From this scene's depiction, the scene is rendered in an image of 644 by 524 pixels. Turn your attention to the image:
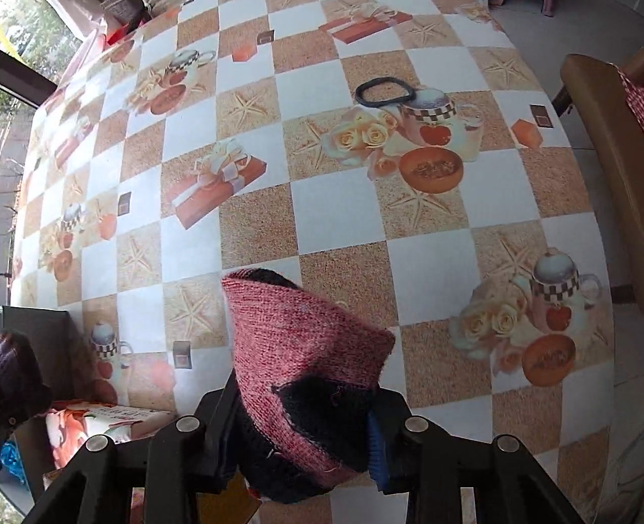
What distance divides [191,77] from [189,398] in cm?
34.3

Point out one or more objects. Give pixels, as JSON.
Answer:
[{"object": "black hair band", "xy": [384, 91]}]

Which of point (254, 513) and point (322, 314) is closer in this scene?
point (322, 314)

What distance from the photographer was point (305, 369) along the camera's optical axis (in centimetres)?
7.5

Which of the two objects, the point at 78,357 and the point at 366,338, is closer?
the point at 366,338

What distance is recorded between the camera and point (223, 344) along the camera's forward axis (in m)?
0.23

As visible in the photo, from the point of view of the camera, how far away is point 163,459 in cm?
5.5

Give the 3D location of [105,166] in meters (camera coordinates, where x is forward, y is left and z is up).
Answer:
(0.301, 0.261, 0.123)

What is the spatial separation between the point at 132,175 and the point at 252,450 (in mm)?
321

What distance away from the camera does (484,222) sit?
0.21m

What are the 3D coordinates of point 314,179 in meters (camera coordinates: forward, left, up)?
(0.243, 0.006, 0.066)

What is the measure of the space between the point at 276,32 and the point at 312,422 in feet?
1.23

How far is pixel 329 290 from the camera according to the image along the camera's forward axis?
0.741 feet

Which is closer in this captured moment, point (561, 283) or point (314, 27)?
point (561, 283)

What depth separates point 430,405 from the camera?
0.20 meters

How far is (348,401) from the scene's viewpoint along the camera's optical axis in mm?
81

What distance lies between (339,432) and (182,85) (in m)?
0.38

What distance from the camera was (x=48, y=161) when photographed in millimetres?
341
